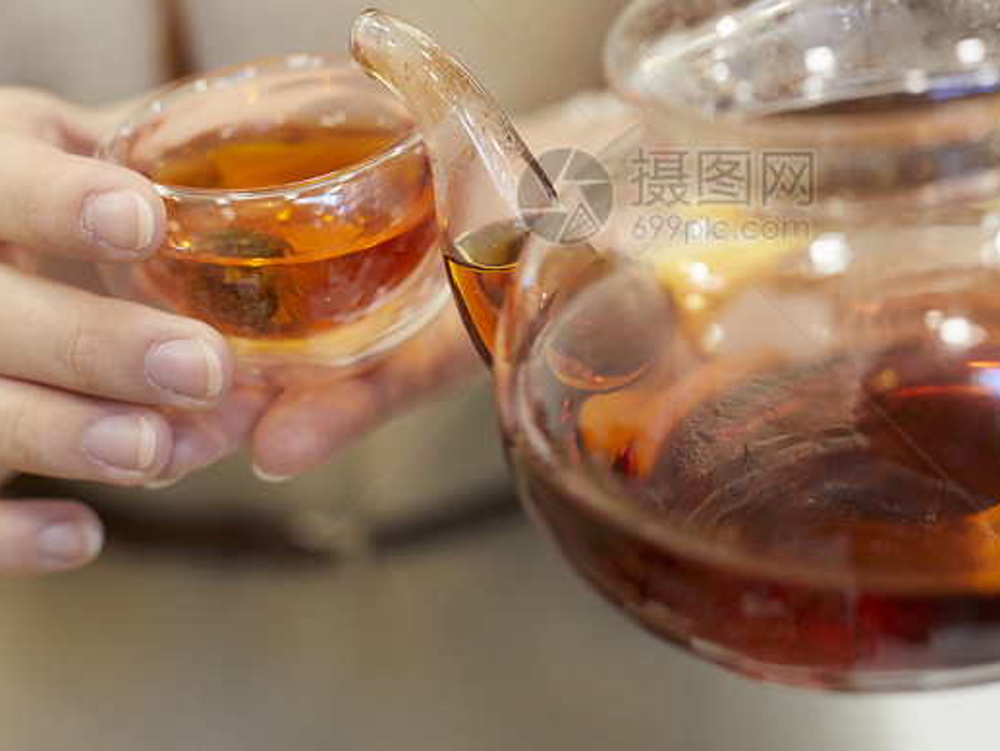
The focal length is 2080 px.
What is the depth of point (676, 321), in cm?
33.9
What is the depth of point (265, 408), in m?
0.456
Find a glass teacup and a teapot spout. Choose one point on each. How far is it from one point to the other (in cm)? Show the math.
Glass teacup: at (284, 213), depth ~ 40.2 cm
Teapot spout: at (462, 165), depth ~ 37.8 cm
Difference across the image ~ 3.8 cm
Depth difference = 40.2 - 37.8 = 2.4 cm
Straight-line distance = sqrt(difference across the image**2 + depth difference**2) = sqrt(3.8**2 + 2.4**2) = 4.5 cm
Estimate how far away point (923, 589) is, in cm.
30.8
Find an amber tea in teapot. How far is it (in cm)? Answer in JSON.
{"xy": [900, 456], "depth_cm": 33.3}
